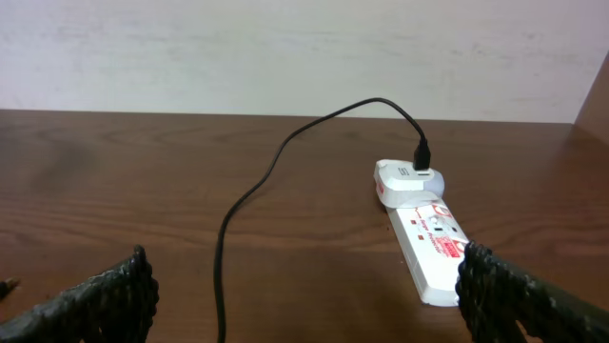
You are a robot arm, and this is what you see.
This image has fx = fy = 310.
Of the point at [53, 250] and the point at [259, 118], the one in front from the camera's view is the point at [53, 250].
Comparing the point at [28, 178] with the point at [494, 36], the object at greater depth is the point at [494, 36].
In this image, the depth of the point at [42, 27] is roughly 53 cm.
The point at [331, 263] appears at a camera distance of 31 cm.
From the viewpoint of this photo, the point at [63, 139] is 52 cm away.
